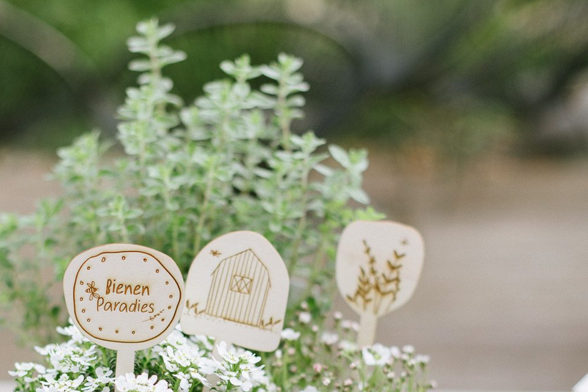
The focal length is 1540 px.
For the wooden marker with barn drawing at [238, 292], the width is 5.7 cm.
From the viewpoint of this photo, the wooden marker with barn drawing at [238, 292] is 86.4 cm away.
